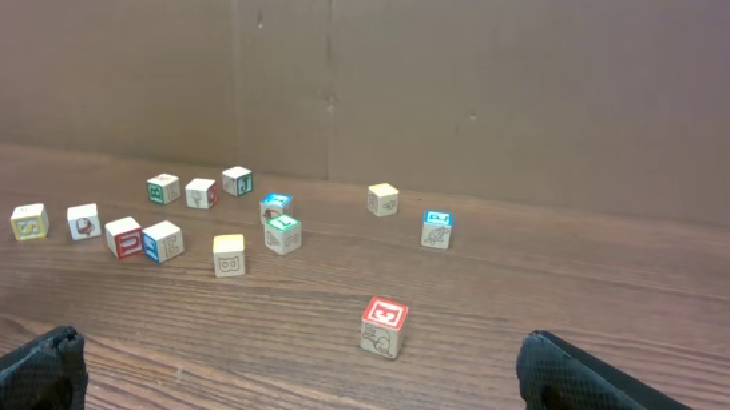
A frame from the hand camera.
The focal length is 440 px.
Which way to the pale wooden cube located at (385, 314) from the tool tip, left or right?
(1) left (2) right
2
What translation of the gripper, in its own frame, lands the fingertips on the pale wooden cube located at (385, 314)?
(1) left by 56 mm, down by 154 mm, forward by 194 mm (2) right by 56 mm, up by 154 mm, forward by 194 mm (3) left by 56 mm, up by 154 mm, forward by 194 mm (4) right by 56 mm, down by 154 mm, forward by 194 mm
4
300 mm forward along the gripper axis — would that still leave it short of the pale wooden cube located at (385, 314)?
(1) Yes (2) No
2
